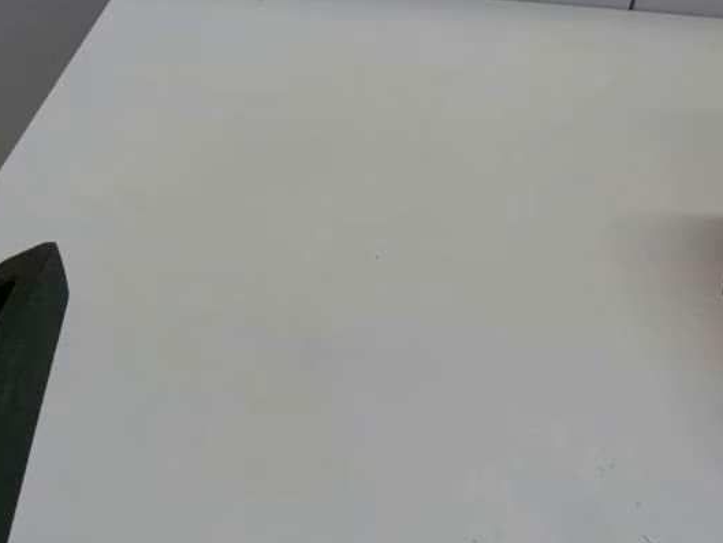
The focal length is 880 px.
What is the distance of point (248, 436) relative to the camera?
36.2 centimetres

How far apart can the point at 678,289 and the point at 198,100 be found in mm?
313

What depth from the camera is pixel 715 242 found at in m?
0.494

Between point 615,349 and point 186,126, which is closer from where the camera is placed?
point 615,349

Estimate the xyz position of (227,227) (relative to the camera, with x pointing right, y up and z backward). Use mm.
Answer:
(-72, 23, -468)

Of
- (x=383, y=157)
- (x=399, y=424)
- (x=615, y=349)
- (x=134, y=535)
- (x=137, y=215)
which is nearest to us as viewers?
(x=134, y=535)

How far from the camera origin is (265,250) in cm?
45.6

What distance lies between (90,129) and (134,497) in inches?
10.72

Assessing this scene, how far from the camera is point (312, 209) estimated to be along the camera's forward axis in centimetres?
48.5

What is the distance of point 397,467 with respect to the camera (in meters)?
0.356

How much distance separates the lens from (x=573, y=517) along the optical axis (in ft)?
1.129

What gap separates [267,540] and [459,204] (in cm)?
24.2

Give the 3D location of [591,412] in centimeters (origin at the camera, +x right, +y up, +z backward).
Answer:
(10.1, -6.2, -38.8)

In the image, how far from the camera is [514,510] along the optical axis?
344mm

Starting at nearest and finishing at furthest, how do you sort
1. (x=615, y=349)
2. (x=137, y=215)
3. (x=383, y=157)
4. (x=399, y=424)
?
(x=399, y=424)
(x=615, y=349)
(x=137, y=215)
(x=383, y=157)

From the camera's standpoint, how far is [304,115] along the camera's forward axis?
56.3 cm

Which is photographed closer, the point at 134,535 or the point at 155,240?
the point at 134,535

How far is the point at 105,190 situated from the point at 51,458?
185 millimetres

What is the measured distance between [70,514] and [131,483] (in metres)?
0.026

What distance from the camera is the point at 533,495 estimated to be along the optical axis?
351mm

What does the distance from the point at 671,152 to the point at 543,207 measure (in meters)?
0.119

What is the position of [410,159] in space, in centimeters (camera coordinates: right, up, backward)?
(2.9, 6.7, -53.4)

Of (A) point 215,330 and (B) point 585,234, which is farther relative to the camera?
(B) point 585,234
